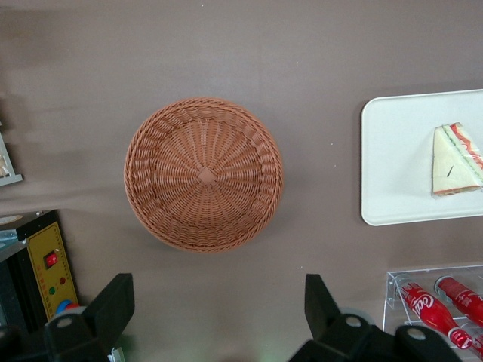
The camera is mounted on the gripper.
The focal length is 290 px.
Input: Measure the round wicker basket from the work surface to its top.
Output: It's 57 mm tall.
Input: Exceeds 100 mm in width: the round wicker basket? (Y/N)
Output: Y
